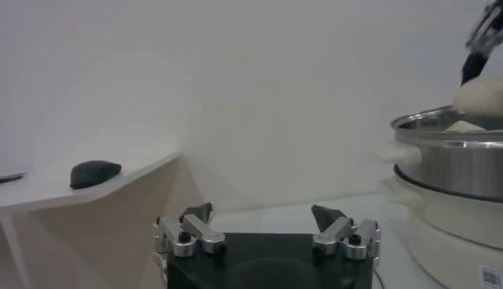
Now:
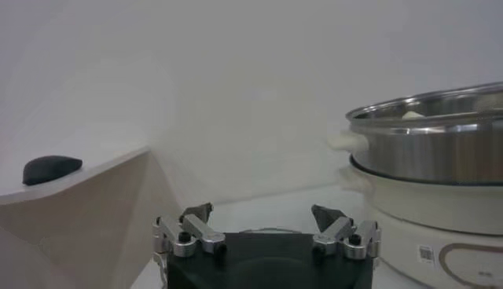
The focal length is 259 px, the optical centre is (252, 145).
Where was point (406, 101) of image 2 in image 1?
[455, 110]
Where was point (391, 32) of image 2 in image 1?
[432, 36]
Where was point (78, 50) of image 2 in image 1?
[116, 58]
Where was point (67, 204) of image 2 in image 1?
[101, 206]
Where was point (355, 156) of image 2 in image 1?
[403, 168]
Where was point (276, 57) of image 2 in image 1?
[310, 63]
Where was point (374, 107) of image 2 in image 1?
[420, 116]
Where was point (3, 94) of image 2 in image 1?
[47, 100]
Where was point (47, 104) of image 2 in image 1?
[86, 109]
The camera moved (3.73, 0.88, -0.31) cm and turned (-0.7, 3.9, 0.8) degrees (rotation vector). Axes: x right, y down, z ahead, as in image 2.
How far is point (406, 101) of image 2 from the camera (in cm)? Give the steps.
Same point in image 1: (455, 110)
Lens distortion: small
Corrected for the turn = (455, 110) rotated by (0.7, -3.9, -0.8) degrees = (428, 106)
Disparity in x = 428 − 406 = 22 px
Pixels from centre = 428 − 252 = 176 px
Depth = (focal length × move right − pixels from centre × move ahead) / disparity = (259 × 3.73 − 176 × (-0.31)) / 22 = (966.07 − (-54.56)) / 22 = 1020.63 / 22 = 46.4 cm
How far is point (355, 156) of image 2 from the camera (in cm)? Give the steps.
Same point in image 1: (403, 168)
Lens distortion: small
Corrected for the turn = (403, 168) rotated by (0.7, -3.9, -0.8) degrees = (380, 162)
Disparity in x = 380 − 355 = 25 px
Pixels from centre = 380 − 252 = 128 px
Depth = (focal length × move right − pixels from centre × move ahead) / disparity = (259 × 3.73 − 128 × (-0.31)) / 25 = (966.07 − (-39.68)) / 25 = 1005.75 / 25 = 40.2 cm
